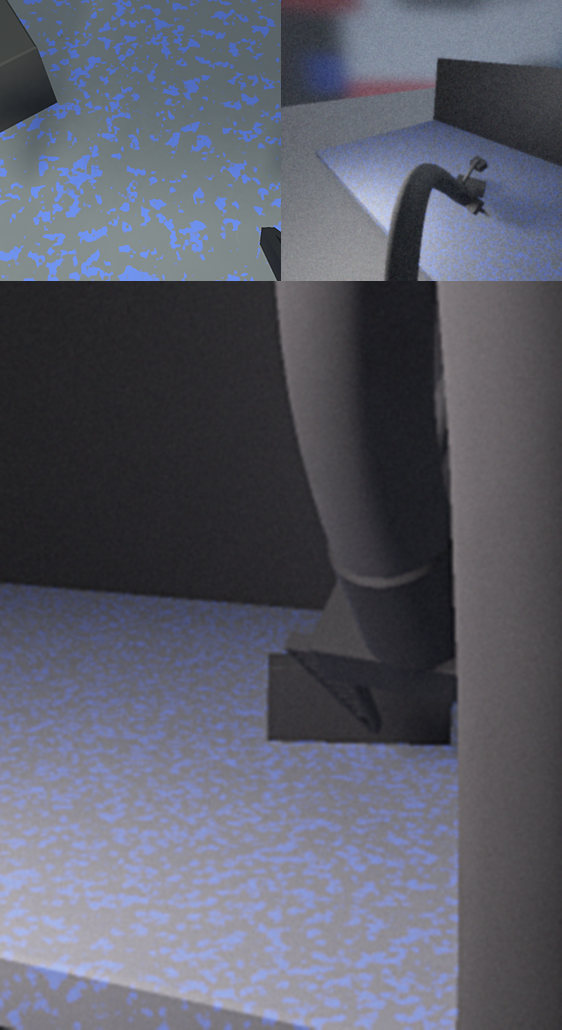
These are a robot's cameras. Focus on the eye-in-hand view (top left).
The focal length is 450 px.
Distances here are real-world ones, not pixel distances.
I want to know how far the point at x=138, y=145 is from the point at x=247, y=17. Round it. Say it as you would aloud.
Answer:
nine centimetres
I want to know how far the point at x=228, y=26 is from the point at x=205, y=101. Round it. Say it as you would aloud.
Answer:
five centimetres
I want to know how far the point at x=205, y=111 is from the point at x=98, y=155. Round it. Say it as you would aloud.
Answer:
six centimetres
